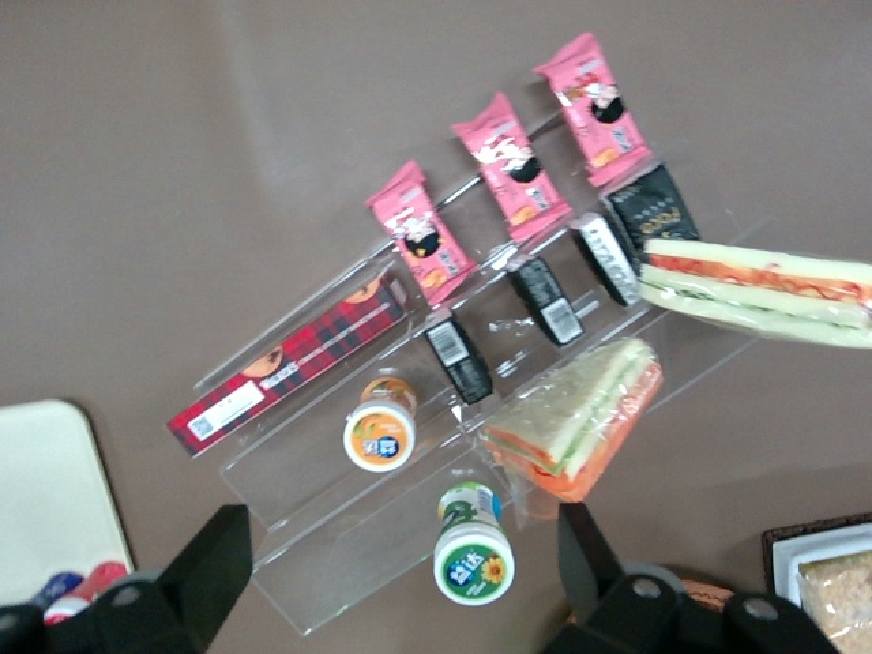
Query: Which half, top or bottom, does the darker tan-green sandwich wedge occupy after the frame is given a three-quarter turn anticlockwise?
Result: bottom
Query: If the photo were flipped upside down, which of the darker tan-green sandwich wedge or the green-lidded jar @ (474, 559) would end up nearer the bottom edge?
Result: the darker tan-green sandwich wedge
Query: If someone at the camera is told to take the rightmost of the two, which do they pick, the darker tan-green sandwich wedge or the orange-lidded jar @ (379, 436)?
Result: the darker tan-green sandwich wedge
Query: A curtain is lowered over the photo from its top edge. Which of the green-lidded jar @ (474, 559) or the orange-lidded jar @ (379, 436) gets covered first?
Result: the orange-lidded jar
